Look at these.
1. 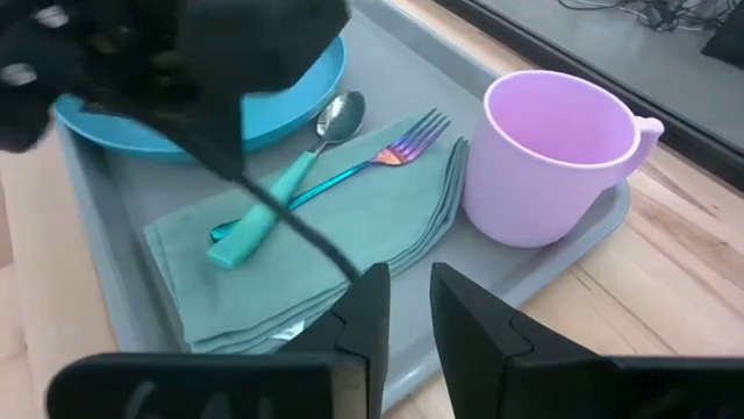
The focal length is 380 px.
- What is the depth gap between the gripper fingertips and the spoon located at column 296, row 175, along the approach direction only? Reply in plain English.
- The spoon located at column 296, row 175: 0.186 m.
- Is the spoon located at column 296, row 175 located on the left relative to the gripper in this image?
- yes
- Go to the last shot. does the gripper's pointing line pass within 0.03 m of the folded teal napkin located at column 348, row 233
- no
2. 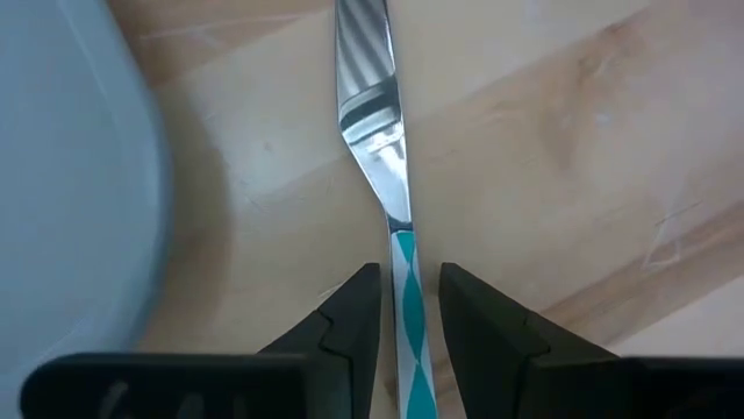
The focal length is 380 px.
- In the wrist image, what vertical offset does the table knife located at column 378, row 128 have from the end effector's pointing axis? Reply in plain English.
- Offset is 0.040 m up.
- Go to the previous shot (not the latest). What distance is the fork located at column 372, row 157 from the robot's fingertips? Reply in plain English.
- That's about 0.213 m.
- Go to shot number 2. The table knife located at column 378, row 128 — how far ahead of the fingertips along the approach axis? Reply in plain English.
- 0.015 m.
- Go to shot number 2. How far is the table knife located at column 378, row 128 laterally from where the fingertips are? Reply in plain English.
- It's 0.009 m left.
